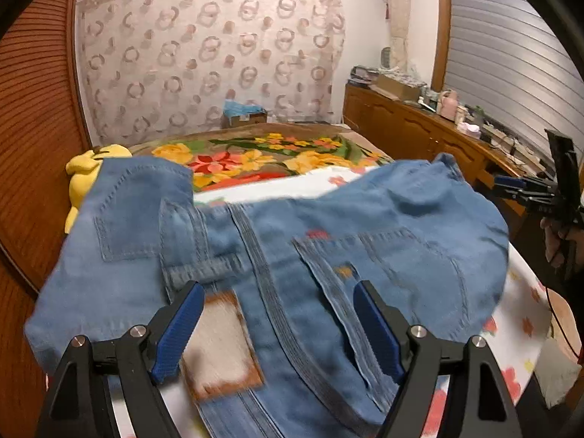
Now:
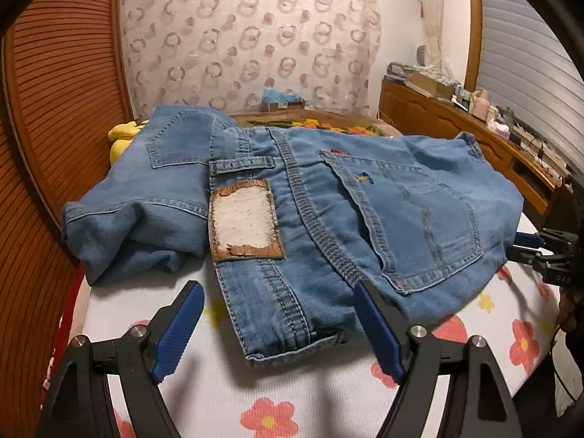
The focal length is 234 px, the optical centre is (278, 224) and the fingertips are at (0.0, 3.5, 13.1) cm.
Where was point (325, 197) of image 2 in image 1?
[304, 312]
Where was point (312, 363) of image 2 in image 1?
out of view
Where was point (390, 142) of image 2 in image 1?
[372, 199]
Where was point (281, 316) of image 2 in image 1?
out of view
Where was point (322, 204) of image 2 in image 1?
[301, 323]
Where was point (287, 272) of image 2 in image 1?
[270, 401]
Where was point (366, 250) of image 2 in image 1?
[352, 378]
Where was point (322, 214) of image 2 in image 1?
[303, 337]
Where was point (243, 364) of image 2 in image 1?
out of view
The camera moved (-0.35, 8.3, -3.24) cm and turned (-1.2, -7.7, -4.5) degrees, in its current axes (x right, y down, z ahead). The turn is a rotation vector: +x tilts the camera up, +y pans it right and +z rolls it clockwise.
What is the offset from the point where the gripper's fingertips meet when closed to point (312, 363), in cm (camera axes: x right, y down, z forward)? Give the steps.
Match in image 1: out of view, so can't triangulate
Depth by eye ~ 13.6 cm
Right of the camera ~ 2.3 cm
Down from the camera ~ 9.3 cm
From the fingertips = (right, down, depth) - fingertips = (2.3, 9.3, 13.6) - (0.0, 3.5, 13.1) = (2.3, 5.8, 0.5) cm
Between the fingers? no
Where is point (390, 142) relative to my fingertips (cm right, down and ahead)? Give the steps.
Match in image 1: (372, 199)
Lens distortion: too large to triangulate
Depth by eye ~ 27.7 cm
Right of the camera ~ 15.2 cm
Down from the camera ~ -11.0 cm
From the fingertips = (right, down, depth) - fingertips = (15.2, -11.0, 27.7) - (0.0, 3.5, 13.1) = (15.2, -14.5, 14.6) cm
Between the fingers? no
